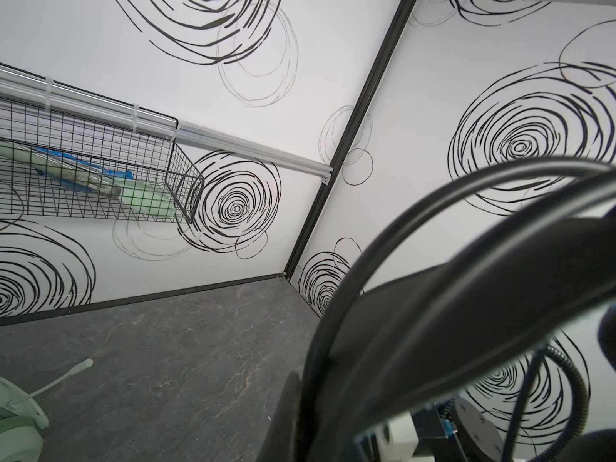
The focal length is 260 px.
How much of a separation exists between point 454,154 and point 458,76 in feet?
0.617

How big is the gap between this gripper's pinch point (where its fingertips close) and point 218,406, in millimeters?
542

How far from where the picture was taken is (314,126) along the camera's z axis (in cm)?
77.7

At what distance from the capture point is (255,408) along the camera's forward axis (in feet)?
1.793

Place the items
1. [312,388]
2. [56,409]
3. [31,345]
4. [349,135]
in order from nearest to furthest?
[312,388] < [56,409] < [31,345] < [349,135]

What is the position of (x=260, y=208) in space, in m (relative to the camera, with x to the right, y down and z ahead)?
(-0.149, -0.064, 0.816)

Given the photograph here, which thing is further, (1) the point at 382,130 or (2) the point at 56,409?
(1) the point at 382,130

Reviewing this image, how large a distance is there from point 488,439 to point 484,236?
30.1 cm

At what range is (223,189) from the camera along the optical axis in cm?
70.1

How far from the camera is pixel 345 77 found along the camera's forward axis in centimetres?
75.4

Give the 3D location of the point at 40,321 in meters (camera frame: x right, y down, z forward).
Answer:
(-0.534, 0.169, 0.519)

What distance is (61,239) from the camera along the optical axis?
529mm

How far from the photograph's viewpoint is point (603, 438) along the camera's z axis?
129 mm

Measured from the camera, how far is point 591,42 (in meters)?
0.505

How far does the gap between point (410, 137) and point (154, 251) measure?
754 millimetres

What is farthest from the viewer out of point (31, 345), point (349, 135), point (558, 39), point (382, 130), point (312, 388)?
point (349, 135)

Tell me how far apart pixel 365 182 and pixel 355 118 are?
7.90 inches

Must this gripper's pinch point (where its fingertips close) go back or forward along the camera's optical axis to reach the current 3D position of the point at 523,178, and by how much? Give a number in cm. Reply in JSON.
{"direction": "back", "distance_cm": 2.1}

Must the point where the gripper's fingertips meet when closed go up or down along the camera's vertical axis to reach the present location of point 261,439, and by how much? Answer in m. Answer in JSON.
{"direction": "down", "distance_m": 0.330}

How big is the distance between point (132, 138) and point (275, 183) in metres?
0.387

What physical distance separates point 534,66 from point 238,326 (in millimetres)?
917

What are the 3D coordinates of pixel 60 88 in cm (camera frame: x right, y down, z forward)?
(-36.6, -19.7, 38.9)

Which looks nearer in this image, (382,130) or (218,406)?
(218,406)

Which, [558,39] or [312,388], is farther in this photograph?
[558,39]

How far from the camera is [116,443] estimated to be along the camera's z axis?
414 mm

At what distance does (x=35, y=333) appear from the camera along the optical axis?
19.57 inches

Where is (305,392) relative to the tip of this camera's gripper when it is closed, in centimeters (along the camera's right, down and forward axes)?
(-0.1, -0.6, -1.4)
